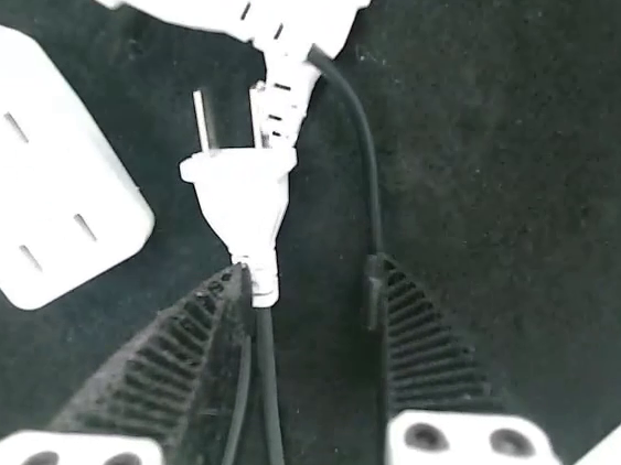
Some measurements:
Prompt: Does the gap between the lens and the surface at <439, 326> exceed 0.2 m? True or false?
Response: False.

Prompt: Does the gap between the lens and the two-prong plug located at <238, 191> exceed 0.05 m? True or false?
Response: True.

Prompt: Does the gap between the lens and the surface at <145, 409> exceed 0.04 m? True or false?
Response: True.

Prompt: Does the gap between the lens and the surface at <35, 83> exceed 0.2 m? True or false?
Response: False.

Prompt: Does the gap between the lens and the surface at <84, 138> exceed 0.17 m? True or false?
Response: False.

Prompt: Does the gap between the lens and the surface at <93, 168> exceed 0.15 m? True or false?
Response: False.

